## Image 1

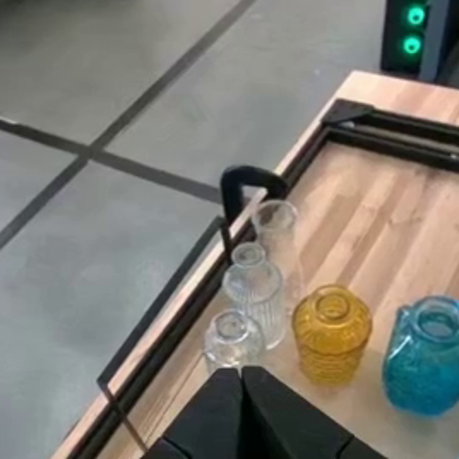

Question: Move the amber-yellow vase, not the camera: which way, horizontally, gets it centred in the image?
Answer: left

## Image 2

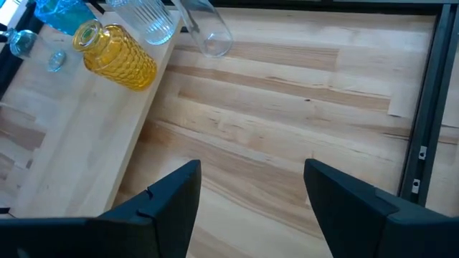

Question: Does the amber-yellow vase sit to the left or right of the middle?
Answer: left

